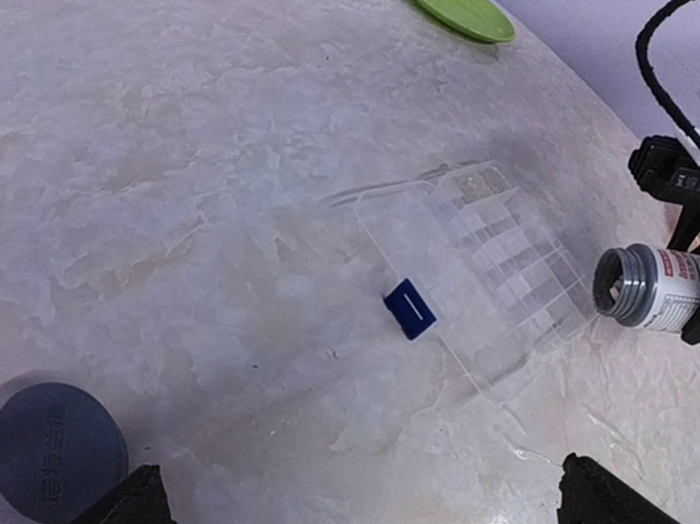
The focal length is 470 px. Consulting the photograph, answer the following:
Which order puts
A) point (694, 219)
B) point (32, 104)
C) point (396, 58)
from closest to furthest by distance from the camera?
point (32, 104), point (694, 219), point (396, 58)

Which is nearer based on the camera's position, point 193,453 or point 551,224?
point 193,453

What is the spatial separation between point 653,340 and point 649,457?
0.102 metres

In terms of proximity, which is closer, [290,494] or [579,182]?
[290,494]

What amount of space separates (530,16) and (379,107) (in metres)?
0.507

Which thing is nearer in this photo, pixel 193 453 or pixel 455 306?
pixel 193 453

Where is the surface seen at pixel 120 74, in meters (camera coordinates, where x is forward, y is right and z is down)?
(0.250, -0.143, -0.117)

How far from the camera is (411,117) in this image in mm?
330

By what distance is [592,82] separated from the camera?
2.014 ft

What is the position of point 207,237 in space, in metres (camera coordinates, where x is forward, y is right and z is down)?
(0.216, -0.068, -0.012)

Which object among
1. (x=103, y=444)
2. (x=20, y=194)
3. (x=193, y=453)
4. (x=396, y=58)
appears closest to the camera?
(x=103, y=444)

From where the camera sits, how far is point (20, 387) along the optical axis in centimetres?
14.7

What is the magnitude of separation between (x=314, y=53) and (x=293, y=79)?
4.6cm

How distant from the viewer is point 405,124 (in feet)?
1.062

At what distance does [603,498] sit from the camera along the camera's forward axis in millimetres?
73

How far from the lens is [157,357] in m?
0.177

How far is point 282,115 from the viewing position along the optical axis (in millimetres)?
281

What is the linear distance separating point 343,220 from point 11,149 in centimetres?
18.8

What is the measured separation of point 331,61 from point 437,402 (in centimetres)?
25.8

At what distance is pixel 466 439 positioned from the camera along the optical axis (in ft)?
0.683

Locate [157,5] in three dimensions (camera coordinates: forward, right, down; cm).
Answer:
(30.0, -14.9, -19.7)

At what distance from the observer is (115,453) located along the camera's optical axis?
13.5 cm

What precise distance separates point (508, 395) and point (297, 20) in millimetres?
325
